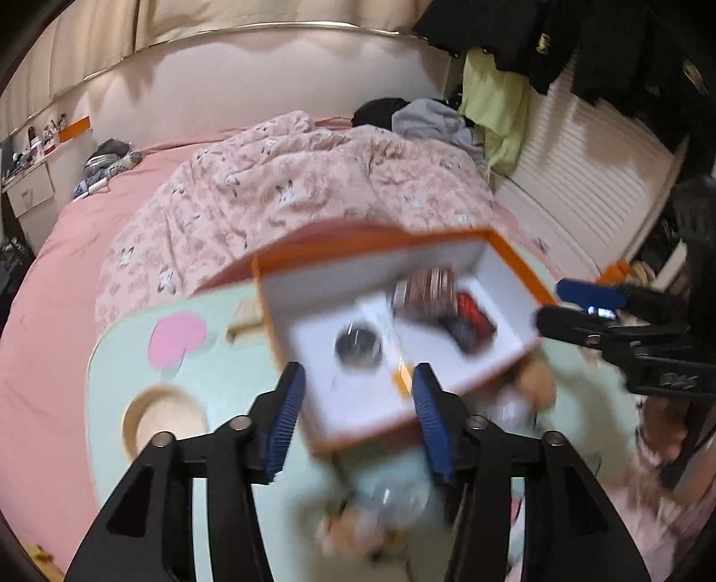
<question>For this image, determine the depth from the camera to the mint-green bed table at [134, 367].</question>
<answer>170mm.</answer>
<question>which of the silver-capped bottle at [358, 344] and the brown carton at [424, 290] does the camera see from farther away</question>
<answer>The brown carton.</answer>
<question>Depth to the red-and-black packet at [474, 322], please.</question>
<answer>226mm.</answer>
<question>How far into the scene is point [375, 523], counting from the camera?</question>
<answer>116mm.</answer>
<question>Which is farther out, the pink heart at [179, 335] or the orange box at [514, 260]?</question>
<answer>The orange box.</answer>
